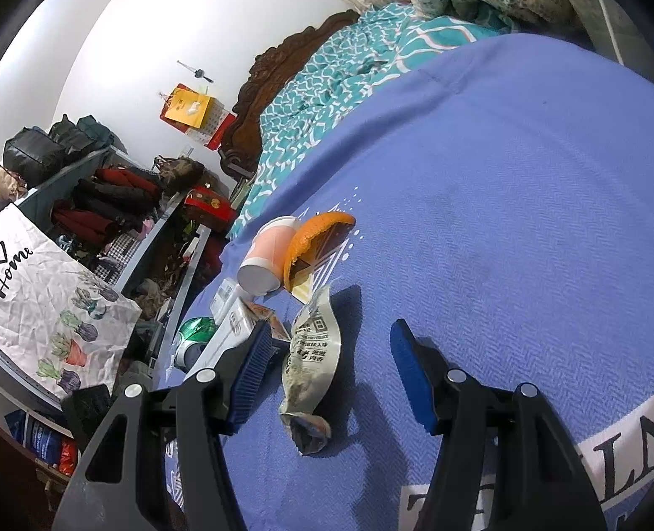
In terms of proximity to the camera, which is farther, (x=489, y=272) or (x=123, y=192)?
(x=123, y=192)

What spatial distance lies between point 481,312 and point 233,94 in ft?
7.515

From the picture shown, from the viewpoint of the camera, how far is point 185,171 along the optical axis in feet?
5.841

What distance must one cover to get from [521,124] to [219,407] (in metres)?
0.236

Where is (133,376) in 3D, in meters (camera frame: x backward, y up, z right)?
(-0.829, -0.487, -0.851)

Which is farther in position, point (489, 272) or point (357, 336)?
point (357, 336)

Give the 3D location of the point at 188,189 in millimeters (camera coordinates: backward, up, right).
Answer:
(-1908, 642, -1172)

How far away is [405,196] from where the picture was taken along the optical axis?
0.666 ft

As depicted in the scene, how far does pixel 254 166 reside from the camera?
6.605ft

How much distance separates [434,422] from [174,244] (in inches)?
80.78

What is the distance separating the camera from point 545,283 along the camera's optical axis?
8.5 cm

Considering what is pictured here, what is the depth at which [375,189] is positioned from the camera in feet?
0.821

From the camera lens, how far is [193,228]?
190.8cm

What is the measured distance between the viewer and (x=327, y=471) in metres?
0.116

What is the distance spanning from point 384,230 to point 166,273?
1716mm

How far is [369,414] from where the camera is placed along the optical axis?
0.399ft

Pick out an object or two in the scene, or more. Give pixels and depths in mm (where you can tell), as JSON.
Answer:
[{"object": "printed bag", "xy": [49, 297]}, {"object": "cup", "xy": [267, 260], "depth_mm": 278}, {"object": "wrapper", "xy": [313, 356], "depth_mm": 153}]

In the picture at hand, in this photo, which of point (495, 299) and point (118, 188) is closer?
point (495, 299)
